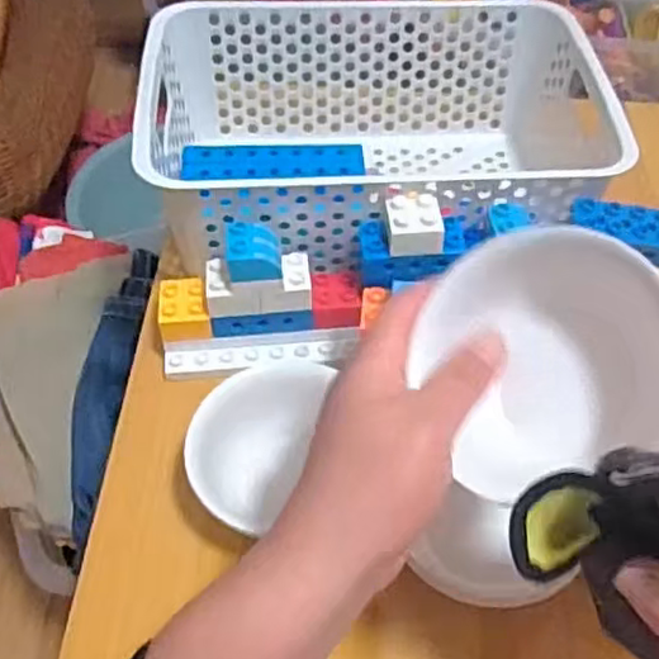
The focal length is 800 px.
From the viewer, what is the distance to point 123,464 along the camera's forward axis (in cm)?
48.0

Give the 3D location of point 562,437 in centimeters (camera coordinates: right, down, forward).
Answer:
(9.9, 4.6, 33.5)

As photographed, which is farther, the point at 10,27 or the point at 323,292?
the point at 10,27

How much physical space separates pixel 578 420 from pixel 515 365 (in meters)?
0.04

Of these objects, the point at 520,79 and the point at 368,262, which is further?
the point at 520,79

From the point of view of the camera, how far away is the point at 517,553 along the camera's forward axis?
26.0 cm

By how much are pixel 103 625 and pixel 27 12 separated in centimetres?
96.4

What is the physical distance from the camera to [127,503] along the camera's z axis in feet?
1.52

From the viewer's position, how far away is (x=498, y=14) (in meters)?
0.61

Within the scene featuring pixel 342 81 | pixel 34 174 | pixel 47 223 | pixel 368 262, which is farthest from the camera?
pixel 34 174

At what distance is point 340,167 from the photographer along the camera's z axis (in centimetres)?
56.5

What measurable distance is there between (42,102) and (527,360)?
90.9 cm

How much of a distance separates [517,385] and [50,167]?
88.2 centimetres

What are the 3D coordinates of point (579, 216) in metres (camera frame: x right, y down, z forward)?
(0.155, -0.070, 0.491)

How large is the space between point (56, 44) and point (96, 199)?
0.22m

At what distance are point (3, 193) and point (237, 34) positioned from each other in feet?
1.66

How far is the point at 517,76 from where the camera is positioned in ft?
2.10

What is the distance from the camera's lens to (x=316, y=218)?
50.0 cm

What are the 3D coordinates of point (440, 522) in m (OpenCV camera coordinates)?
(0.054, 0.094, 0.386)

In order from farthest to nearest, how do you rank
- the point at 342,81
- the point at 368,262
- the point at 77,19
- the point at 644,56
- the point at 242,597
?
1. the point at 644,56
2. the point at 77,19
3. the point at 342,81
4. the point at 368,262
5. the point at 242,597

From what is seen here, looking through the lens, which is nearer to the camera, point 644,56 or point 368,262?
point 368,262

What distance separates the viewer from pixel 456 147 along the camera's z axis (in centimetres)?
66.8

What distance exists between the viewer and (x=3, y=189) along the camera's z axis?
3.248 ft
